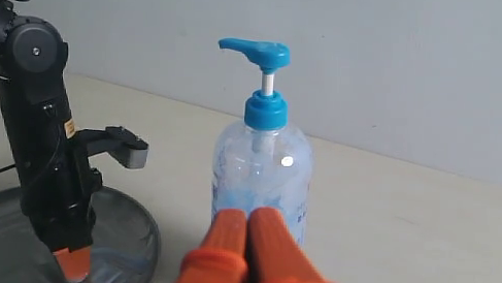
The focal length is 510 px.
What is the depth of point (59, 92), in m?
0.42
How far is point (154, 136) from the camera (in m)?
0.78
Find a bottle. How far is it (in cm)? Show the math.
Location: (261, 178)
Endpoints: (219, 139), (309, 143)
Size in the image = sqrt((309 - 219)**2 + (143 - 139)**2) = 90 px
Physical size ~ 7.8 cm
Depth = focal length * physical size / size in the image = 510 * 7.8 / 90 = 44.2 cm
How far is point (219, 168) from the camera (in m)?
0.43
